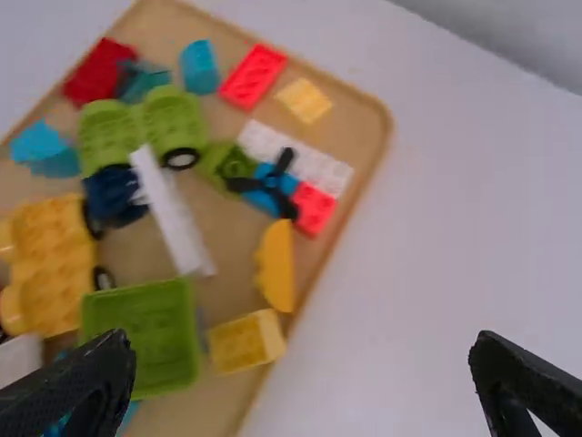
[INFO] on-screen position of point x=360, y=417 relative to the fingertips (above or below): Below.
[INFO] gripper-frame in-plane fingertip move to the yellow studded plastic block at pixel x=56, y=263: Left: 16.3 cm; down: 5.6 cm.
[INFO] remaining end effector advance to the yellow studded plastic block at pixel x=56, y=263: 13.0 cm.
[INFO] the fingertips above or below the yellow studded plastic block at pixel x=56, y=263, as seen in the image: Below.
